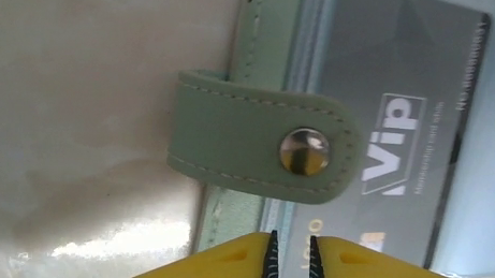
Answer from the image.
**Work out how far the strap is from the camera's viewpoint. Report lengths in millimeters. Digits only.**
86

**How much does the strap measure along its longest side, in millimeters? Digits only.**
41

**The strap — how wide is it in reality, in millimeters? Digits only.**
21

